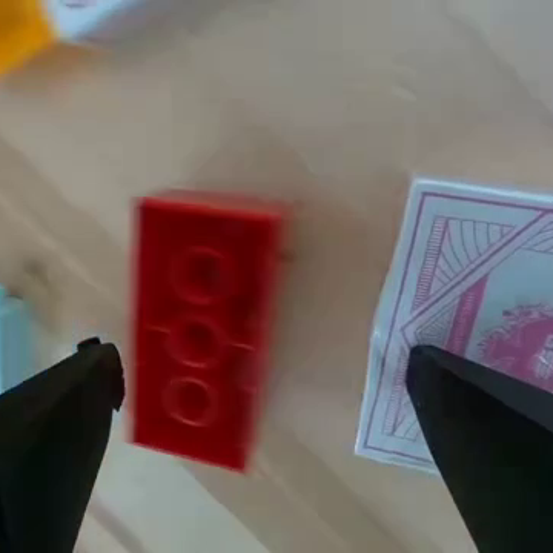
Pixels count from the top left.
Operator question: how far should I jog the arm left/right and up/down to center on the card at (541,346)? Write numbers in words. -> Right by sixty-four millimetres, then up by one millimetre
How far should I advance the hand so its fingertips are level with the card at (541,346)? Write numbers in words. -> Six millimetres
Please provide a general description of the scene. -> A red toy building brick lies on a pale, wood-like surface, with a patterned red-and-white playing card or card pack to its right. Two dark gripper fingers enter from the lower left and lower right. Parts of a yellow-and-white object and a light blue object are visible at the upper left and left edges.
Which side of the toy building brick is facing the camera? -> Its hollow underside.
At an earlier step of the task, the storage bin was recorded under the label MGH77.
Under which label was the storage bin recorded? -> MGH77
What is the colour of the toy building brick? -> The toy building brick is red.
